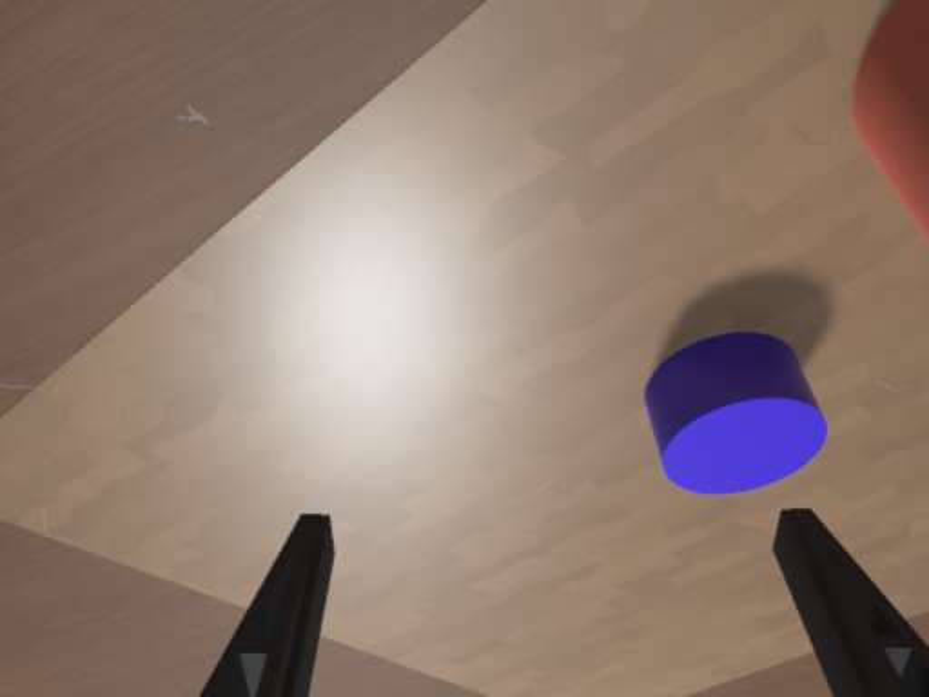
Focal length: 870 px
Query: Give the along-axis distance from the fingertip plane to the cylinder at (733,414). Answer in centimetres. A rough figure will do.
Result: 7 cm
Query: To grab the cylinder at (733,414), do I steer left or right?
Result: right
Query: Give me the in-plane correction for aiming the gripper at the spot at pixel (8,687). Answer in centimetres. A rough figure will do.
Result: left: 19 cm; down: 20 cm
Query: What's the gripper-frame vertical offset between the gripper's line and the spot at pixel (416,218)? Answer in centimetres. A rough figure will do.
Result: up: 2 cm
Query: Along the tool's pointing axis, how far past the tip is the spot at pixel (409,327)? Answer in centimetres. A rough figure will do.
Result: 8 cm
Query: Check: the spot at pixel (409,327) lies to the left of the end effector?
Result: yes
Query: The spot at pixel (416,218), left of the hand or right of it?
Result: left
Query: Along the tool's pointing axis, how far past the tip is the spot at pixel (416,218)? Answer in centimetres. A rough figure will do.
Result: 7 cm
